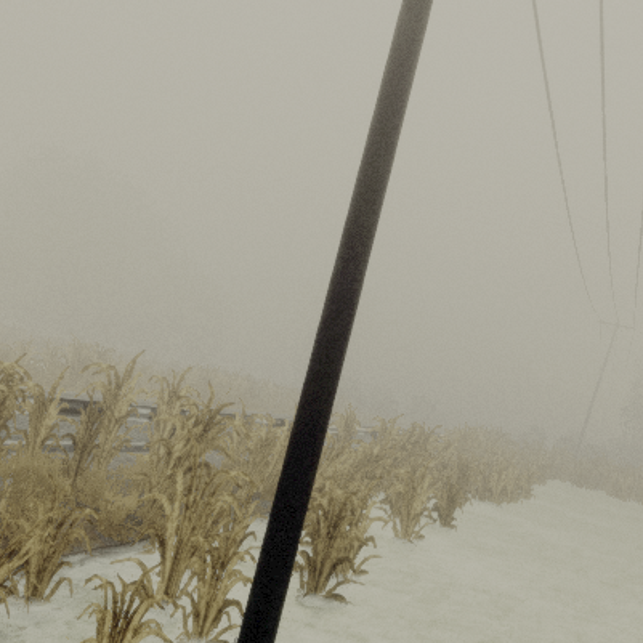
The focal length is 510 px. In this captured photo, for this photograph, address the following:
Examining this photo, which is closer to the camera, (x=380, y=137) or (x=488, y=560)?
(x=380, y=137)

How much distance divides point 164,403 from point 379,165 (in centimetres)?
648

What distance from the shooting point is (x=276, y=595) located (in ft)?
12.7

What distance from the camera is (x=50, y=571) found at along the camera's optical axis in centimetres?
479

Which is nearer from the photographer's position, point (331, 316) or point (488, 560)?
point (331, 316)

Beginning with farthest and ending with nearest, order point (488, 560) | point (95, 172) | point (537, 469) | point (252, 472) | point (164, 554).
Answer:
point (95, 172), point (537, 469), point (488, 560), point (252, 472), point (164, 554)

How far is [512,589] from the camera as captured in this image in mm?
8803

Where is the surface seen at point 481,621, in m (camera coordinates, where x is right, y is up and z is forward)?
(2.42, -4.54, 7.11)

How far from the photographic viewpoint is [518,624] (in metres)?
7.22

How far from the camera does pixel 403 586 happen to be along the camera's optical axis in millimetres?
8040

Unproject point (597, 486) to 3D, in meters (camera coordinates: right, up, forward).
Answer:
(16.09, -9.67, 27.23)

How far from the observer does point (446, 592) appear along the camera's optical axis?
8081mm

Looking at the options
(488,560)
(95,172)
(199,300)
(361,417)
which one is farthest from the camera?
(199,300)

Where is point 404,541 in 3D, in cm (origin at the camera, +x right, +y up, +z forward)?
(153, -401, 886)

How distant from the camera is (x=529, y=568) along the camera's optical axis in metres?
10.4

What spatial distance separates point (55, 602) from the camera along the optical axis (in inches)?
205

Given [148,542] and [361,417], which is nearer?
[148,542]

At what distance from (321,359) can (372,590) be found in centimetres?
526

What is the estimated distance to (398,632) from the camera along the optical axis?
6199 millimetres
